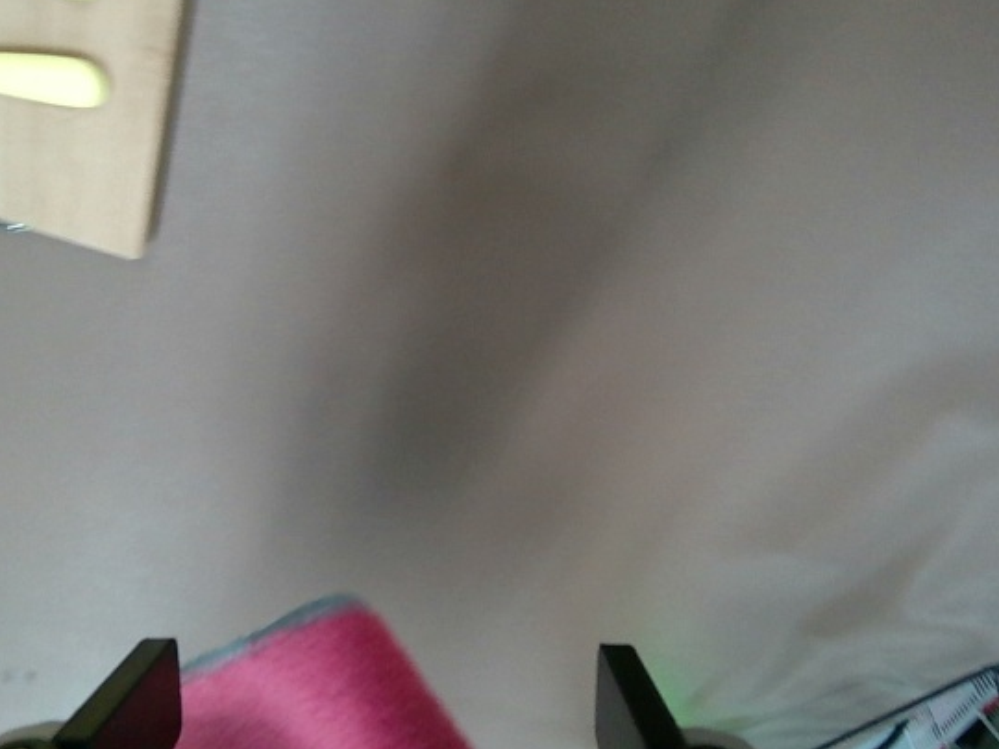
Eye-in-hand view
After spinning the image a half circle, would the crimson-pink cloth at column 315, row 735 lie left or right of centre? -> right
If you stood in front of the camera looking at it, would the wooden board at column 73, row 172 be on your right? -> yes
